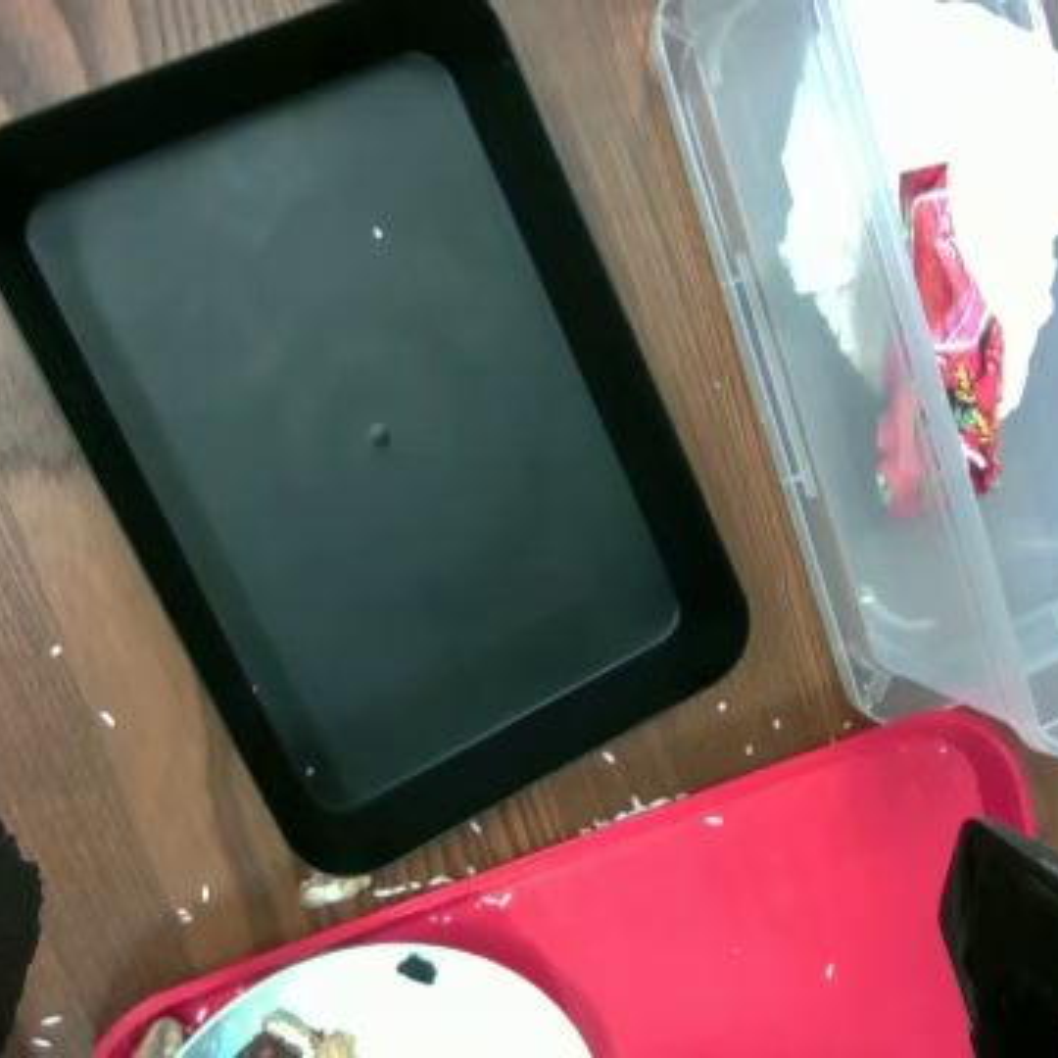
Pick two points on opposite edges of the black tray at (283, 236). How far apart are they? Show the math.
Real size ≈ 28.1 cm
Opposite edges: (198, 56), (555, 769)
Apparent size = √((555 - 198)² + (769 - 56)²) = 797 px
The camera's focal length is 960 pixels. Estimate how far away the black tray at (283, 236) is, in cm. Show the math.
Distance = focal length · real size / apparent size = 960 · 28.1 / 797 = 33.8 cm
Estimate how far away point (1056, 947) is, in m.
0.077
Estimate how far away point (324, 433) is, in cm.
35.2
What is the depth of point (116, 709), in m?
0.342
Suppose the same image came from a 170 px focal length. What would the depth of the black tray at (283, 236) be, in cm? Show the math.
Distance = focal length · real size / apparent size = 170 · 28.1 / 797 = 6.0 cm
